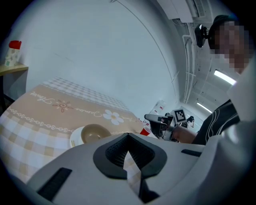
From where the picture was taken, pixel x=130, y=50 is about 0.77m away.
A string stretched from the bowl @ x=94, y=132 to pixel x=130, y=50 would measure 1.10m.
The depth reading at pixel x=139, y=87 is 1.19m.
